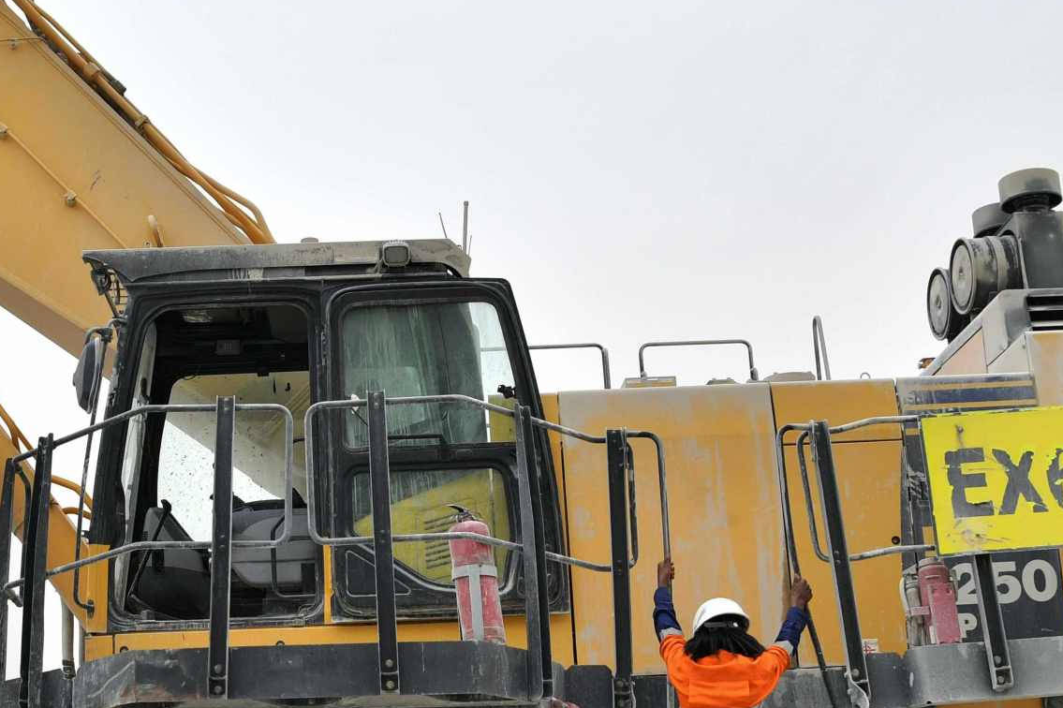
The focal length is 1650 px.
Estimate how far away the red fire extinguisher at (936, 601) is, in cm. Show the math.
Endpoints: (931, 557), (945, 644)
Physical size ≈ 33.2 cm
Size in pixels = √((945 - 931)² + (644 - 557)²) = 88 px
Distance from the camera = focal length · physical size / size in pixels = 1650 · 33.2 / 88 = 622.5 cm
